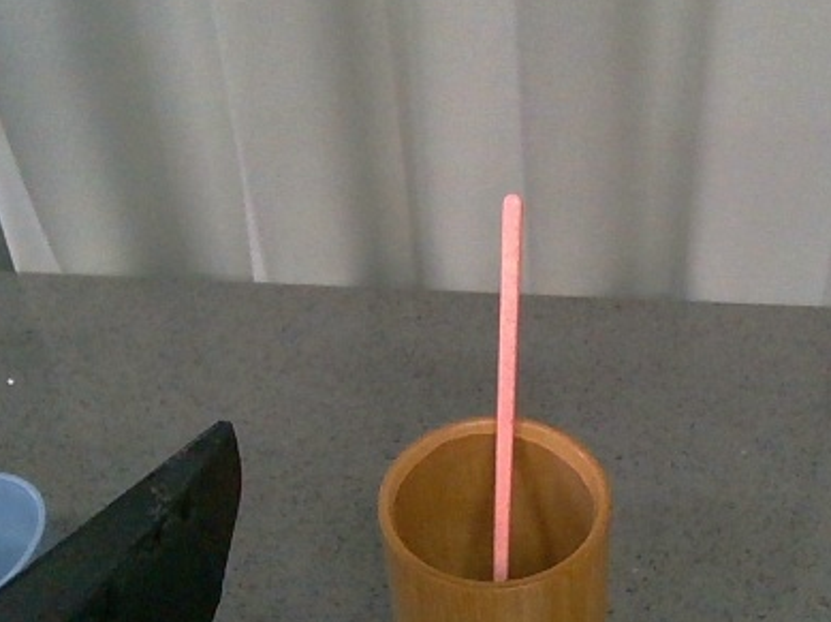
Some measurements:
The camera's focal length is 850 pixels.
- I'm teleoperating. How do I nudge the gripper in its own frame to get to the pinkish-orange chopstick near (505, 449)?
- 0.008 meters left, then 0.153 meters down, then 0.164 meters forward
